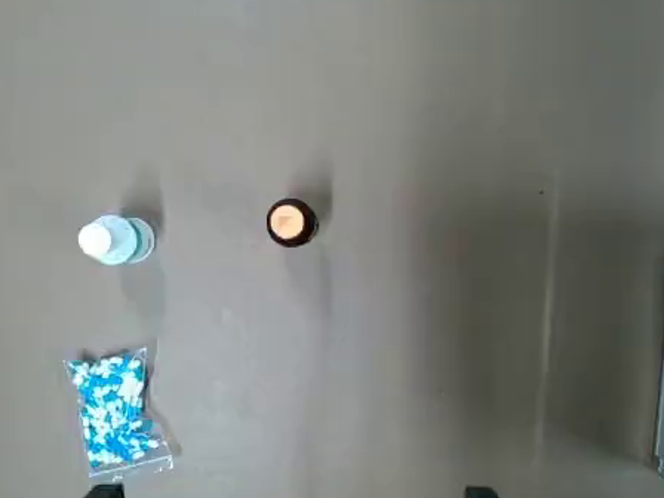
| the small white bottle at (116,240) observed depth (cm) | 52 |
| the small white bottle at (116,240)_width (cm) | 5 |
